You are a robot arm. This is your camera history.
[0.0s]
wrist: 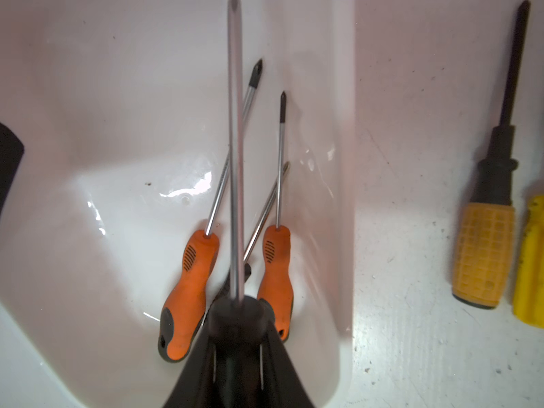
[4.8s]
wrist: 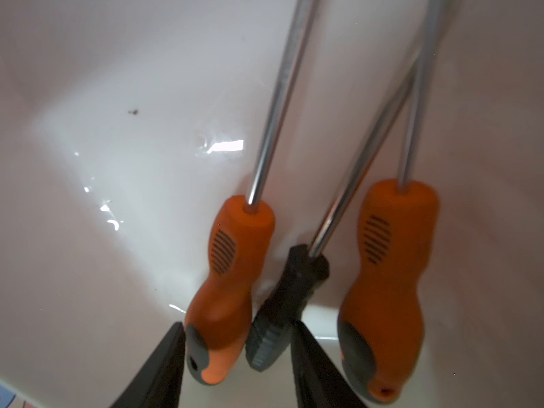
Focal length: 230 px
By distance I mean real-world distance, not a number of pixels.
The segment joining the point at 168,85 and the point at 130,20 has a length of 0.7 inches.
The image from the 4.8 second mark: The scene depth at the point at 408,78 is 2.5 inches.
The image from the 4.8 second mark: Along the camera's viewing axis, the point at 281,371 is 4.9 inches out.
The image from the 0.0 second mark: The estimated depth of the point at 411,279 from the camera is 6.6 inches.
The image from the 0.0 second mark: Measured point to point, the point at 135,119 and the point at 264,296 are 5.3 inches apart.
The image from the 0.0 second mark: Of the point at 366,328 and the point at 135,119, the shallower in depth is the point at 135,119.
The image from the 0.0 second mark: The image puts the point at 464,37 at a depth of 6.1 inches.
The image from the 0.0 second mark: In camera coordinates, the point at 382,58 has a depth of 6.3 inches.
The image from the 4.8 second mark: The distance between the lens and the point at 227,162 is 3.1 inches.
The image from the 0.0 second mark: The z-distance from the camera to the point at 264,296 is 5.9 inches.
